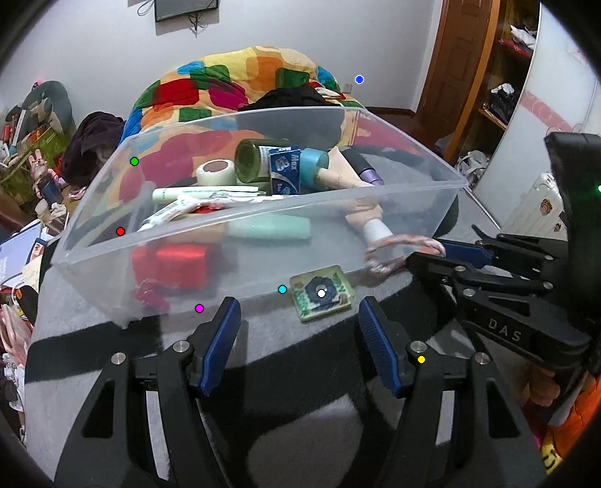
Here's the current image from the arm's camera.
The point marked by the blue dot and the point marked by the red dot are 2139 millimetres apart.
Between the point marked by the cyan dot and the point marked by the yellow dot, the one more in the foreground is the point marked by the yellow dot.
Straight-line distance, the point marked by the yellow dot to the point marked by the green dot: 260 millimetres.
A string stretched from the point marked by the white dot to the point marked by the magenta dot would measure 78 millimetres.
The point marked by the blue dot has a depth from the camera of 1602 millimetres.
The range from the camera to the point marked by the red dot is 140 millimetres.
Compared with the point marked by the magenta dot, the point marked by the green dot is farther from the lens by 39 millimetres.
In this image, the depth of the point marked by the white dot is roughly 135 millimetres.
